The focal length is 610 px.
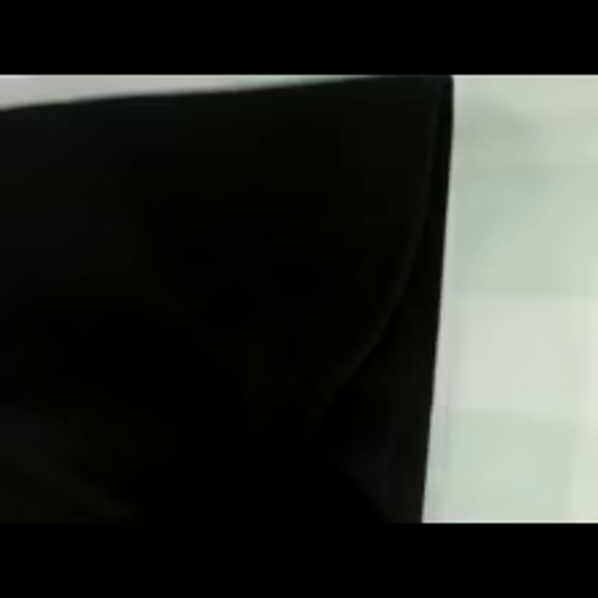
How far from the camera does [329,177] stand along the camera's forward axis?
0.192 meters

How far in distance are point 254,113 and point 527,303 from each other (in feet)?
0.342

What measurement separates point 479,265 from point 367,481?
7.9 cm

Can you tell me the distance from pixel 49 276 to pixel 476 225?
14.8cm

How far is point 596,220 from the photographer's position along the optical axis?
17.5 cm

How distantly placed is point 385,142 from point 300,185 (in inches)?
1.14

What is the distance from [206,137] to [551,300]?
0.120 meters

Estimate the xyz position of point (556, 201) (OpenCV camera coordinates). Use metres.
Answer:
(0.086, -0.038, 0.177)

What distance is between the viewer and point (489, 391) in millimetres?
205

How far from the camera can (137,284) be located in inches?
8.36

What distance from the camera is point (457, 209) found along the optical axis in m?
0.189

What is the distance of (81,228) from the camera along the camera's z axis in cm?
21.7

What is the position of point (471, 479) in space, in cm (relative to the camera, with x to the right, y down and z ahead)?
(7.6, 5.3, 22.0)

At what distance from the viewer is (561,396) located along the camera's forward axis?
0.644 ft

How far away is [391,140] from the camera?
7.30 inches

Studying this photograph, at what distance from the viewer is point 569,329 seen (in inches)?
7.40

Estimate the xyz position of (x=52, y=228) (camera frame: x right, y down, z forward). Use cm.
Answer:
(-7.5, -3.8, 22.1)

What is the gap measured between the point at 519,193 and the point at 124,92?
0.447 feet
